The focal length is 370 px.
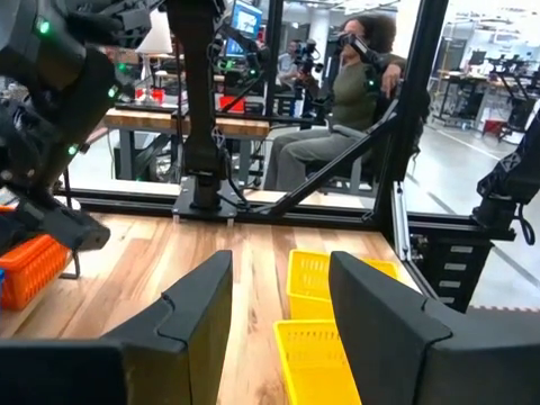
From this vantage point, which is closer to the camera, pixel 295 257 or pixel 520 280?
pixel 295 257

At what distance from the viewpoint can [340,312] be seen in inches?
3.70

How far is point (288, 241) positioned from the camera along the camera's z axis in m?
0.70

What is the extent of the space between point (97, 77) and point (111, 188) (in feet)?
2.02

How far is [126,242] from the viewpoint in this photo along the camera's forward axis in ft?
2.08

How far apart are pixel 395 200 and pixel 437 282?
0.24 m

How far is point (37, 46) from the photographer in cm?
22.3

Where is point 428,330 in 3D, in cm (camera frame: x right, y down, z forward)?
(2.7, 2.2, 6.2)

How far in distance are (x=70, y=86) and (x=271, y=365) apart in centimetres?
34.8

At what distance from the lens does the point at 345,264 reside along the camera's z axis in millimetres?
92

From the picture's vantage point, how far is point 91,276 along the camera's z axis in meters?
0.54

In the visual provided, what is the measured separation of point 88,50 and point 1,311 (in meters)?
0.32

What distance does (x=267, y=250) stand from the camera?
2.178 ft

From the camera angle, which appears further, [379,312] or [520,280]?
[520,280]

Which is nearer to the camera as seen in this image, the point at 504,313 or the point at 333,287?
the point at 333,287

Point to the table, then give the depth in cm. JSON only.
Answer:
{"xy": [258, 259], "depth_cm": 63.1}

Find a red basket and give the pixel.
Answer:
[16,253]

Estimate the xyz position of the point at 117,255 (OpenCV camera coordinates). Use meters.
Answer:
(-0.254, 0.089, 0.594)

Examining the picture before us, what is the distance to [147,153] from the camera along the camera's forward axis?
2.08 metres
